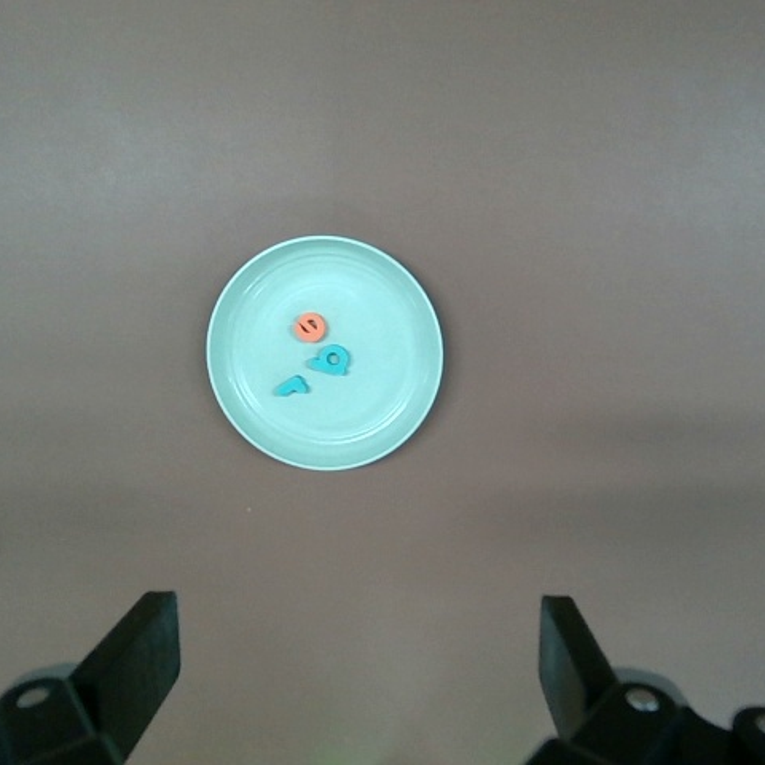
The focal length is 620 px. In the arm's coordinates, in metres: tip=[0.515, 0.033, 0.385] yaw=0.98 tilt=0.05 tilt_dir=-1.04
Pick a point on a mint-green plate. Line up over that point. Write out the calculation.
Mint-green plate: at (354, 418)
Going straight down, the gripper lands at: (398, 382)
Error right in the picture ≈ -0.040 m
Error up in the picture ≈ -0.032 m
Picture right, in the arm's axes = (cos(yaw), sin(yaw)) = (cos(0.98), sin(0.98)) = (0.557, 0.830)
Picture up, in the arm's axes = (-sin(yaw), cos(yaw)) = (-0.830, 0.557)
Move = error right × picture right + error up × picture up = -0.040 × (0.557, 0.830) + (-0.032) × (-0.830, 0.557) = (0.004, -0.051) m
New position = tip + move = (0.515, 0.033) + (0.004, -0.051) = (0.519, -0.018) m
Length of the move = √(0.004² + (-0.051)²) = 0.051 m
Lined up to begin with (within 0.02 m)? 0.051 ≥ 0.02, so no
